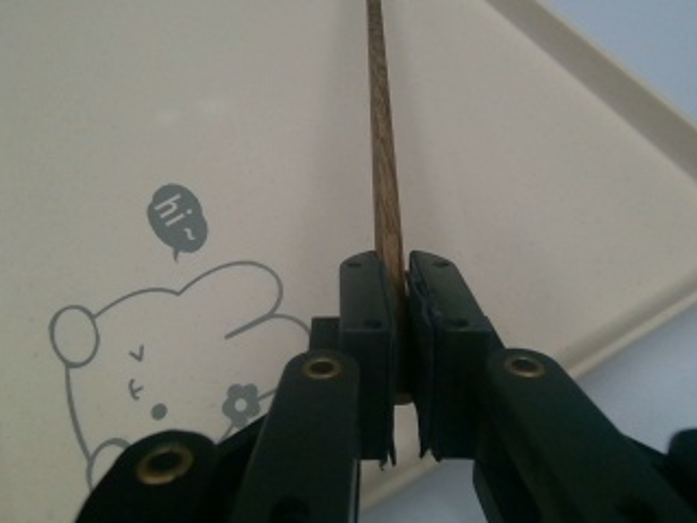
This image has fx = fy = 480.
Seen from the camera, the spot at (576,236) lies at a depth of 16 cm.
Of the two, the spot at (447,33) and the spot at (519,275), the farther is the spot at (447,33).
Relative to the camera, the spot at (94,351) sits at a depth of 15 cm.
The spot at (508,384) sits 7 cm from the camera.
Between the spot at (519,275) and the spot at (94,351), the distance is 14 cm.
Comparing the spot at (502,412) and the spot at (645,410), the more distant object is the spot at (645,410).
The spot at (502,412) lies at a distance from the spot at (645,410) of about 10 cm.
